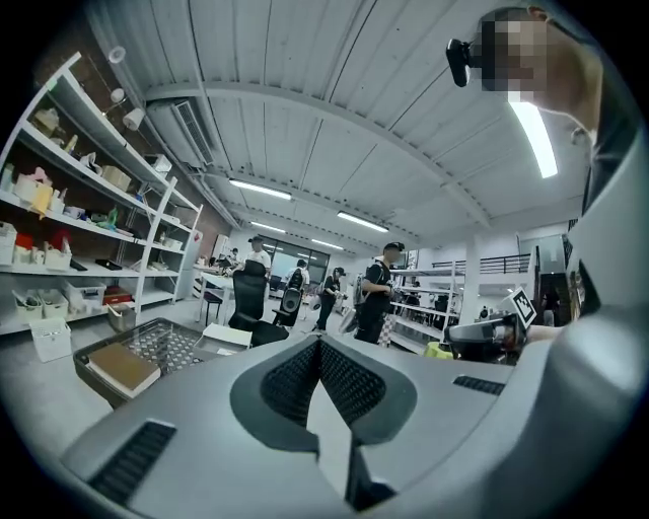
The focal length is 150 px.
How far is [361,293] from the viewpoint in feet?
6.005

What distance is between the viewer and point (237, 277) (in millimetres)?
1489

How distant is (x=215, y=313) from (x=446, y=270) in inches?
184.50

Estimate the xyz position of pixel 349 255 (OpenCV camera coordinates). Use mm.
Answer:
(1093, -156, 5744)

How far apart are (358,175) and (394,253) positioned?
1469 millimetres

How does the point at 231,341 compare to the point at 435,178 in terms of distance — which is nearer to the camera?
the point at 231,341

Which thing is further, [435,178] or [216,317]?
[216,317]

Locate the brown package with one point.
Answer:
[119, 369]

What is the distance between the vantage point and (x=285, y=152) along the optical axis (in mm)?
2078

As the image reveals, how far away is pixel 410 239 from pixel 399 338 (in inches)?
102.15

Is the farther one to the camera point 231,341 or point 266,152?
point 266,152

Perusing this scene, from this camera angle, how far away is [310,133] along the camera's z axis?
1.654 metres

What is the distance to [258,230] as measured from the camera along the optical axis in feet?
17.094

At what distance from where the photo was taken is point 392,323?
2435mm

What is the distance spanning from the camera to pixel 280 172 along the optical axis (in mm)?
2629

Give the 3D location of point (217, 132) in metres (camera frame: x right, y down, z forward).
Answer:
(-1.508, -1.877, 1.588)

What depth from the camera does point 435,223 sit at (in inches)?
116.78

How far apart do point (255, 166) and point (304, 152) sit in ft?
3.723
